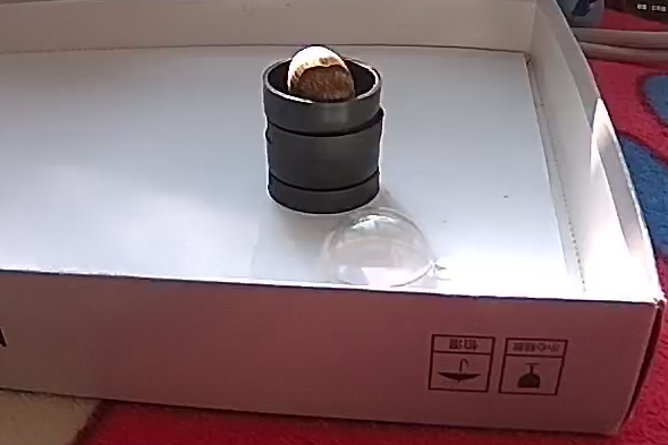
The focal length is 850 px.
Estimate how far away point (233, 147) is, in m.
0.271
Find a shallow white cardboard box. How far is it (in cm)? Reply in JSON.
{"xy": [110, 248], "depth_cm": 22.4}
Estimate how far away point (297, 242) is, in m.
0.229
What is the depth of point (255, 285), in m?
0.155
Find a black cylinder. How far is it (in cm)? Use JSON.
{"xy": [319, 146], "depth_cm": 22.9}
